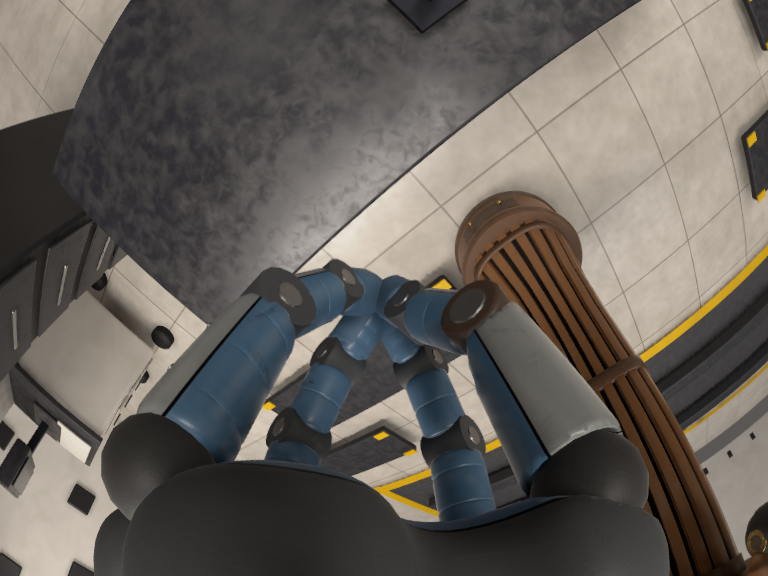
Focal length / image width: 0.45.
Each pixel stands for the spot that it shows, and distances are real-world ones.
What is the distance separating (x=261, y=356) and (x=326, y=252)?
68.55 inches

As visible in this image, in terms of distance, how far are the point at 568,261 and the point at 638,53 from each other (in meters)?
1.195

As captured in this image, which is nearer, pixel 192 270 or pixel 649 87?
pixel 192 270

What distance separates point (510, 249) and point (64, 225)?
169.3cm

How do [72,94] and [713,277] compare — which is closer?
[72,94]

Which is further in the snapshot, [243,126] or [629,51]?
[629,51]

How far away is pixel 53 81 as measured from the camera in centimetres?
115.6

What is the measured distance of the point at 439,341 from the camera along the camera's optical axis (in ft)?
0.367

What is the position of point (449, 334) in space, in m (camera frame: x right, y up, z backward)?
(0.019, -0.013, -0.098)

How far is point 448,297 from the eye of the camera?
11.3 cm

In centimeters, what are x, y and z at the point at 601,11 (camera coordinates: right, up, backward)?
(44.8, 57.0, -44.7)

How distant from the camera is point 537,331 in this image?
0.080 metres

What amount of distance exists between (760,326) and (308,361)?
429.7 centimetres

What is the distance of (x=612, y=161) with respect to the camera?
4.692 feet

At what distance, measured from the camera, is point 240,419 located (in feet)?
0.203

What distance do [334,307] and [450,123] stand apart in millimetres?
611

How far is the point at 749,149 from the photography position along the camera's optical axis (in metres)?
1.110

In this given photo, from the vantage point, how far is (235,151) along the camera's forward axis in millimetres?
653

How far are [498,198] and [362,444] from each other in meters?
2.028

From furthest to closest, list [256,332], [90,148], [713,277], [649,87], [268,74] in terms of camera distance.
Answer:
[713,277], [649,87], [90,148], [268,74], [256,332]

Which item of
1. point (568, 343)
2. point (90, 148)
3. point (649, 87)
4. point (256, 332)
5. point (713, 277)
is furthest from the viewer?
point (713, 277)

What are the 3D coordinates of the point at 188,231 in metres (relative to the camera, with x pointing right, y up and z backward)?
(-0.484, 0.140, -0.755)

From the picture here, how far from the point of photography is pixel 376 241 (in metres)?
1.741
